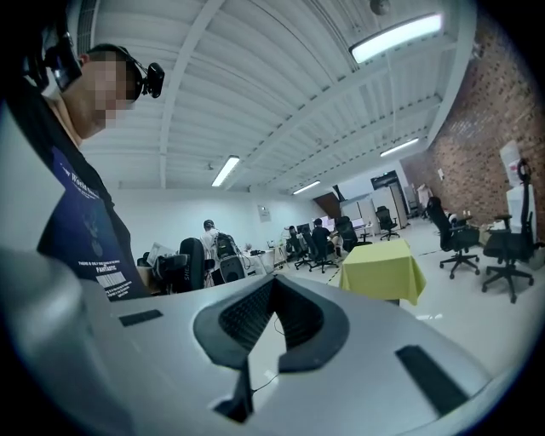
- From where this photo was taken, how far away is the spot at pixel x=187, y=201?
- That's 297.8 cm.
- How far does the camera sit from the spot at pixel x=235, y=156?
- Close to 201.9 cm.
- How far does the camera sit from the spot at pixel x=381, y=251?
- That's 103.3 cm.
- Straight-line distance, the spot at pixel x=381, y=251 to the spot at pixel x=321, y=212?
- About 609.9 cm, straight-line.
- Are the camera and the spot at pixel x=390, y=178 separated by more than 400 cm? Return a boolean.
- true
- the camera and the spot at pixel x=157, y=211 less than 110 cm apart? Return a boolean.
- false
